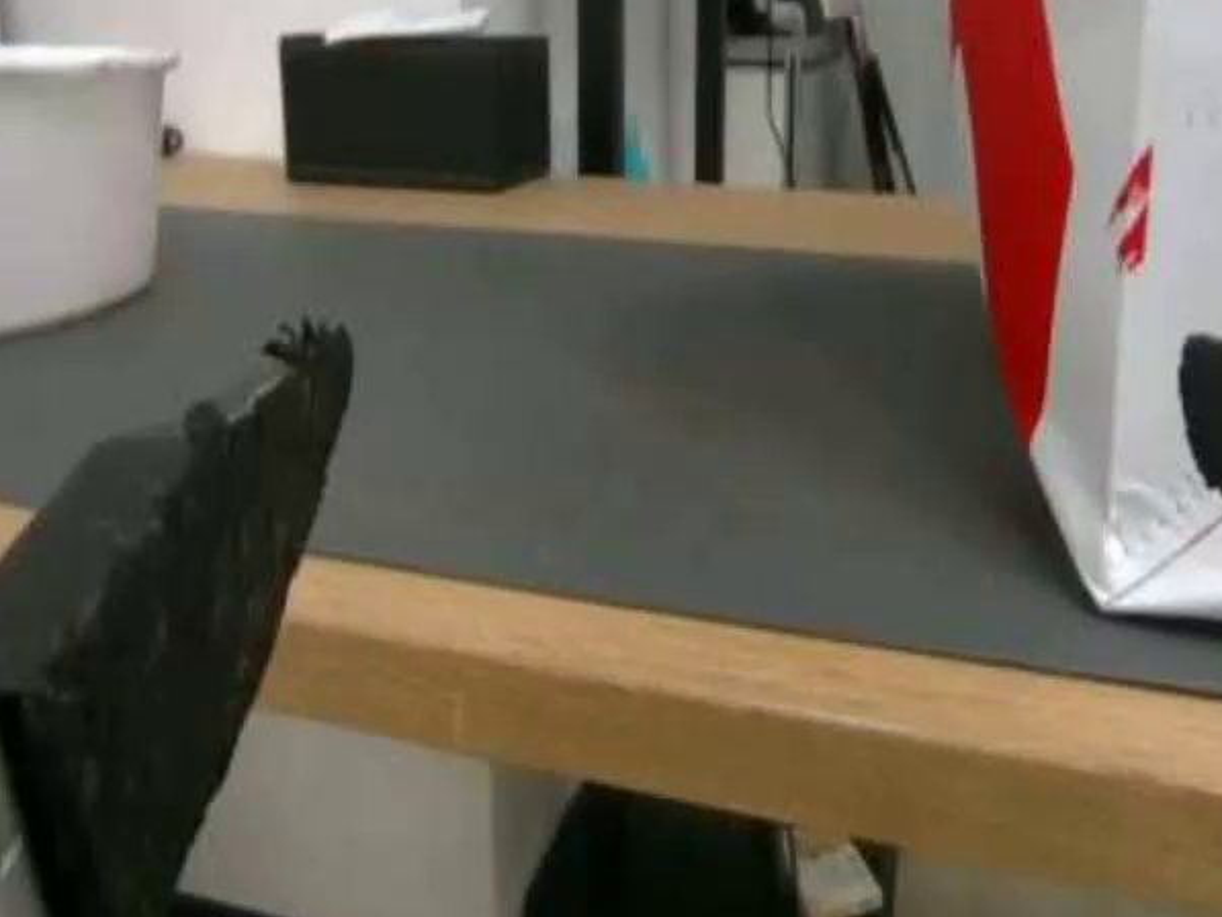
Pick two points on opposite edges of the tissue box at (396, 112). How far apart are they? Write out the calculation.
Actual size ≈ 22.5 cm
Edge pixels: (283, 112), (547, 112)
Apparent size = 547 - 283 = 264 px
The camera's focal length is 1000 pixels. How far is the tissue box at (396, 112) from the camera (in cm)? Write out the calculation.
Depth = focal length × actual size / apparent size = 1000 × 22.5 / 264 = 85.2 cm
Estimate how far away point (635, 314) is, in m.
0.515
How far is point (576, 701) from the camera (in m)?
0.260
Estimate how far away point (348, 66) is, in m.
0.831
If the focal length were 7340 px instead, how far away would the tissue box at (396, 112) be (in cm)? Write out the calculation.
Depth = focal length × actual size / apparent size = 7340 × 22.5 / 264 = 625.6 cm
